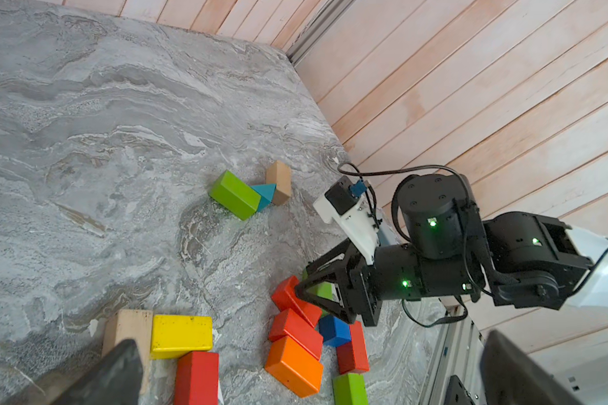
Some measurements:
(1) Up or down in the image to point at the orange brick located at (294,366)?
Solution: Direction: down.
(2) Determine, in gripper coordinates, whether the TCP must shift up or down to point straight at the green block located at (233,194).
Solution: It's down in the gripper's frame.
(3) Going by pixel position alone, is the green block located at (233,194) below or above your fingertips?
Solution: In the image, the green block located at (233,194) is above the fingertips.
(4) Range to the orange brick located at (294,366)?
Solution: Its depth is about 14.7 in.
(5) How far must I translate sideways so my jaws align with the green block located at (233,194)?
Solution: 4.0 in to the left or so.
